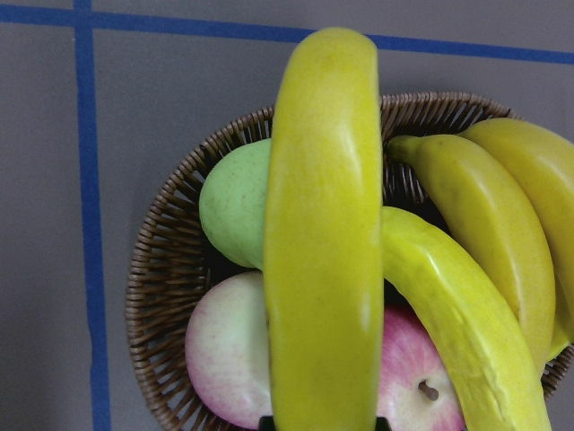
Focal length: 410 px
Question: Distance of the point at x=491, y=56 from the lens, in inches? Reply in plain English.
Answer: The point at x=491, y=56 is at a depth of 13.1 inches.

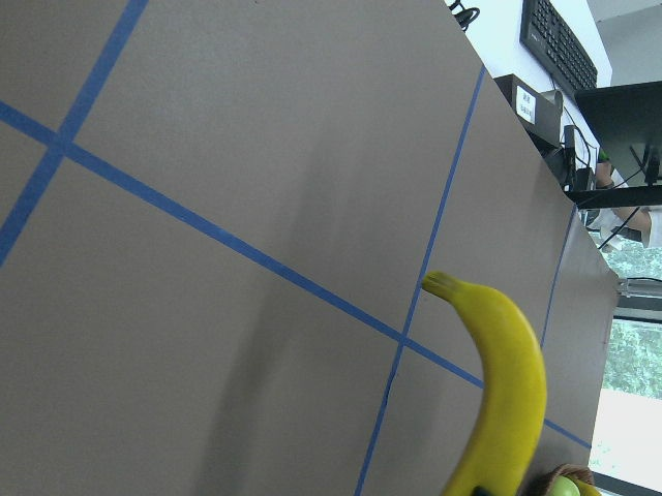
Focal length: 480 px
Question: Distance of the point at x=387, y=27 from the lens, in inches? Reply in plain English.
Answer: The point at x=387, y=27 is at a depth of 20.1 inches.

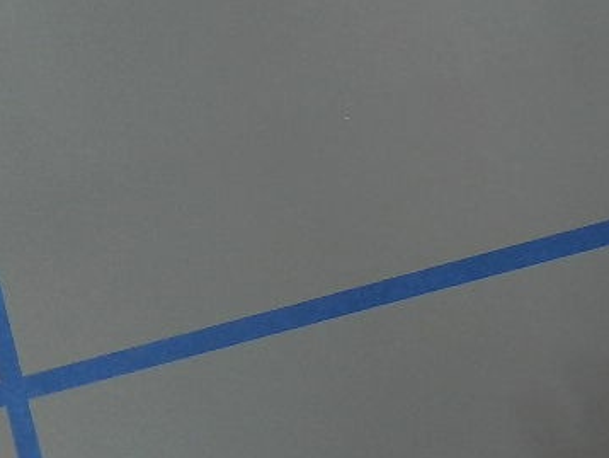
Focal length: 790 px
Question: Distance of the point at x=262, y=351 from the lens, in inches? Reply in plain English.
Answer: The point at x=262, y=351 is at a depth of 13.4 inches.

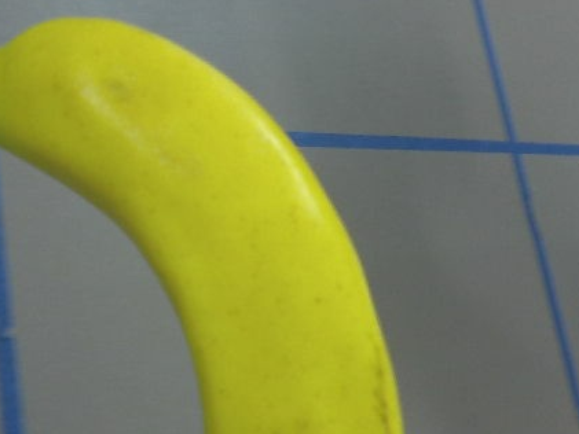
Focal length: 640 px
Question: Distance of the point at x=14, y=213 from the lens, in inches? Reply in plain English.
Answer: The point at x=14, y=213 is at a depth of 12.3 inches.

